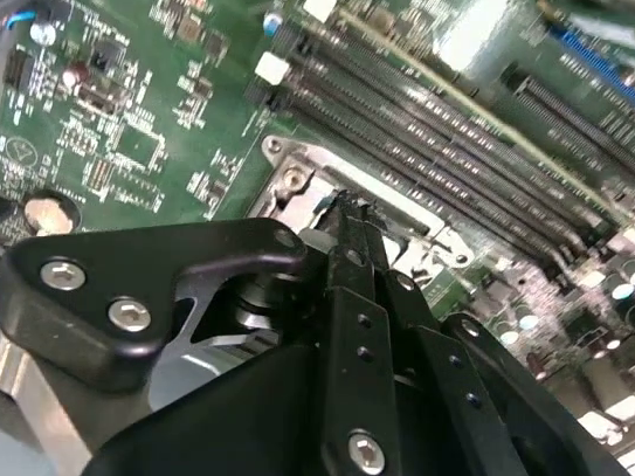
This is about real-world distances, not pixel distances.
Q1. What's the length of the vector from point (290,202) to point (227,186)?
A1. 2.8 cm

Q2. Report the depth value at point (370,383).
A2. 7.6 cm

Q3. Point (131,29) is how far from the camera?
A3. 16.0 cm

